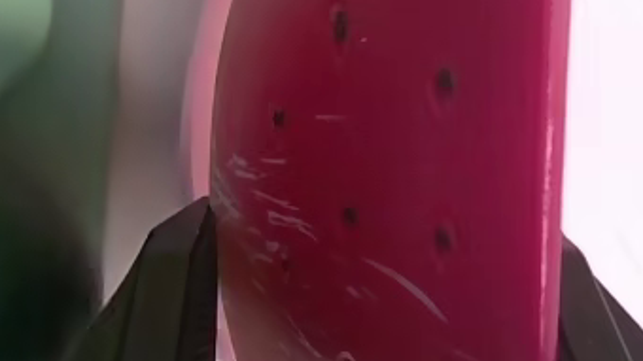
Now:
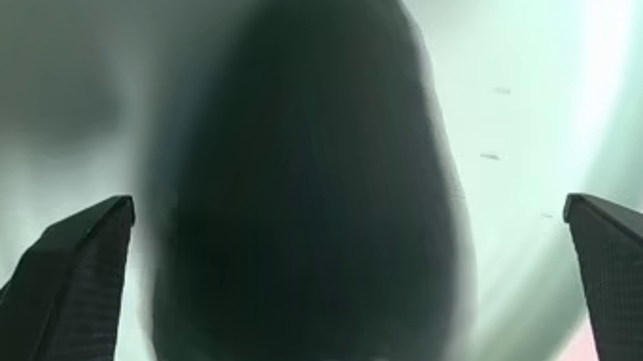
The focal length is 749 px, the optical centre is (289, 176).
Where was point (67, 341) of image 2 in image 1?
on the gripper
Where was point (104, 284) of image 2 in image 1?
on the gripper
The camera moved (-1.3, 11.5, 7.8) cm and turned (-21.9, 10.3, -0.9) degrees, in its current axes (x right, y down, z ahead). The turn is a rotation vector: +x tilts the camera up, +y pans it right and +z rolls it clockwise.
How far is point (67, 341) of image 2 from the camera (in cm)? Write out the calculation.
In image 1: it moves with the camera, so can't triangulate
Depth by eye ≈ 9.1 cm
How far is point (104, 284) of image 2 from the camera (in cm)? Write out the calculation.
In image 1: it moves with the camera, so can't triangulate
Depth by eye ≈ 10.9 cm
